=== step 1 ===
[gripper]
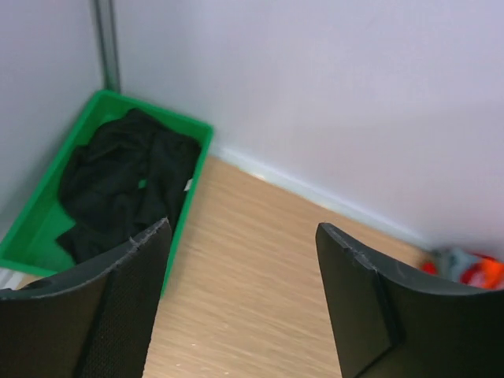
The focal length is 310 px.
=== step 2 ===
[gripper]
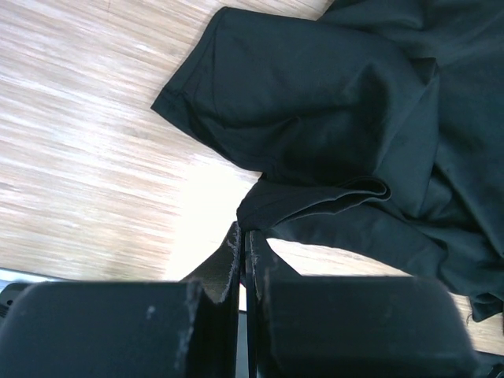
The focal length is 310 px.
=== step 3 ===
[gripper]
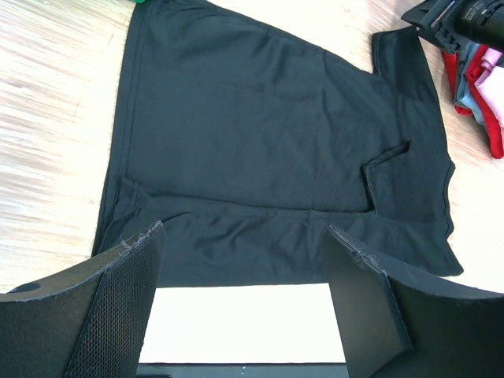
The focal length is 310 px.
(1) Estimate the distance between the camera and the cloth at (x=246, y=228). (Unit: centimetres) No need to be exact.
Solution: Looks like 38 centimeters.
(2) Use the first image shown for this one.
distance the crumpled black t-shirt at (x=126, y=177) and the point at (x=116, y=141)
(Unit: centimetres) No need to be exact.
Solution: Somewhere around 8 centimeters.
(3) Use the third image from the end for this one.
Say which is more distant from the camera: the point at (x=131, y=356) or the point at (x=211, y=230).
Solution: Farther: the point at (x=211, y=230)
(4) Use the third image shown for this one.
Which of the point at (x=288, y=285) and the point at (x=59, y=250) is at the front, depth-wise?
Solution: the point at (x=59, y=250)
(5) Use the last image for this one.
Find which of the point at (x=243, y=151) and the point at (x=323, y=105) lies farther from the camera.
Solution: Looks like the point at (x=323, y=105).
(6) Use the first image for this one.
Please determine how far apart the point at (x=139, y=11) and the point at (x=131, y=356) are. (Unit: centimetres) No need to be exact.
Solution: I'd say 53 centimeters.
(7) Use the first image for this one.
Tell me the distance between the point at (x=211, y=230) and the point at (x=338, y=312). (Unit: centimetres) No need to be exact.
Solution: Just about 51 centimeters.
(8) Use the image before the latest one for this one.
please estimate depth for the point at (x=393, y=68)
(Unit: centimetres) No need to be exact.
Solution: 24 centimeters from the camera.
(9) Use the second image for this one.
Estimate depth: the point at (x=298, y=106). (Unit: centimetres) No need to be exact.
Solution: I'd estimate 26 centimeters.
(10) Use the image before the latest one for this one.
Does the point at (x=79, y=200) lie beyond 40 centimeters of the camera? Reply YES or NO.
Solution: NO
